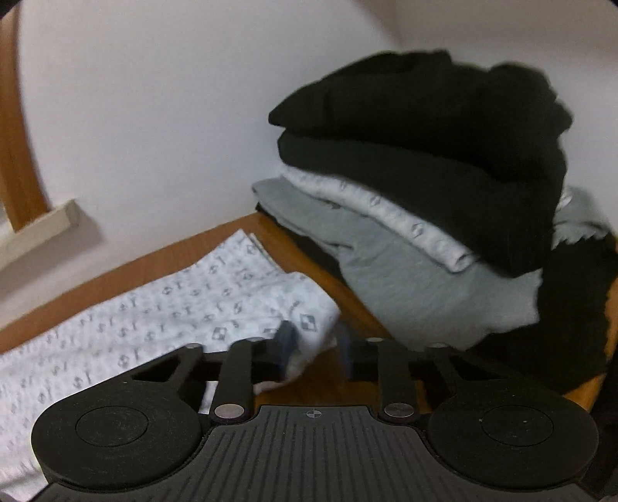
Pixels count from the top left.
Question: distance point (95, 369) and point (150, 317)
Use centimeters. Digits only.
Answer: 6.6

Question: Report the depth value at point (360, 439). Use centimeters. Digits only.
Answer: 4.7

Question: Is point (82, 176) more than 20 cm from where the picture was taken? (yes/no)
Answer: yes

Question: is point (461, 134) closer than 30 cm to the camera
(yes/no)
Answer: yes

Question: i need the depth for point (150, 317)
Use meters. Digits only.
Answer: 0.192

